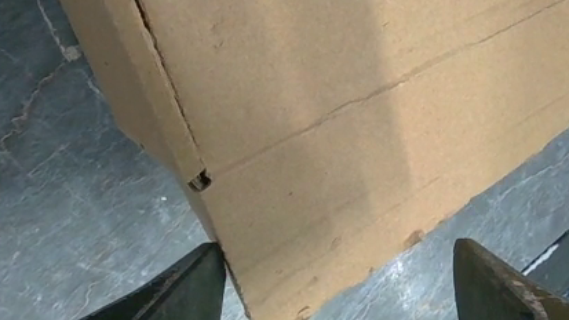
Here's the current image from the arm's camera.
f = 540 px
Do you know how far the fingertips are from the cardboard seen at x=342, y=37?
5.7 cm, roughly.

